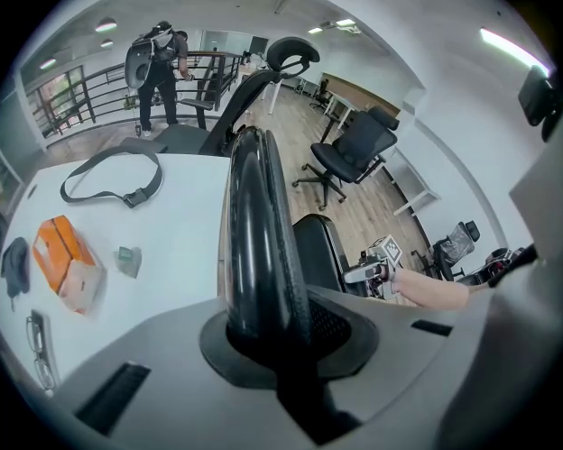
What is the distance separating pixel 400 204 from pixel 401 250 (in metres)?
1.219

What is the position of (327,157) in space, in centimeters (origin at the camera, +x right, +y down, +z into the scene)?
(40.4, -59.8, 109.0)

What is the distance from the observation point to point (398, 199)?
2265mm

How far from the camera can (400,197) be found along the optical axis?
235.0 cm

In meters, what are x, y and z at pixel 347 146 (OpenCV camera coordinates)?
(0.729, -0.859, 1.274)

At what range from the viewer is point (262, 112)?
2268mm

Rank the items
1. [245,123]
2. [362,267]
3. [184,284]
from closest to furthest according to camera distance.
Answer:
[184,284], [362,267], [245,123]

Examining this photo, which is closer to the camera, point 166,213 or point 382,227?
point 166,213

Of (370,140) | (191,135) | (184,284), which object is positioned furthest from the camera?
(370,140)

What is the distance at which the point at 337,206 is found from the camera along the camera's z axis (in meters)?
1.541

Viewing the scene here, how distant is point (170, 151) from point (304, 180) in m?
1.196

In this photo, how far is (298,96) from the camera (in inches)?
164.35

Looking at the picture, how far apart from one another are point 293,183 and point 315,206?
0.339 meters

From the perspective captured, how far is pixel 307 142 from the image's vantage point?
2.091 metres

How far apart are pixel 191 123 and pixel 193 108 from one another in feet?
1.508

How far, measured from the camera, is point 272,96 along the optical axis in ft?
10.459

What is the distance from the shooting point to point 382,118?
100.8 centimetres

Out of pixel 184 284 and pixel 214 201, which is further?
pixel 214 201

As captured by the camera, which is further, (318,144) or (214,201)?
(318,144)

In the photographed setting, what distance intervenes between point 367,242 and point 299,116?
3.155m

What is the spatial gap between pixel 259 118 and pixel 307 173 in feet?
5.073

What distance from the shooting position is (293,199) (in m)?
1.358

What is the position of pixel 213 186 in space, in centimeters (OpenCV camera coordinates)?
(-14.4, -8.1, 26.4)
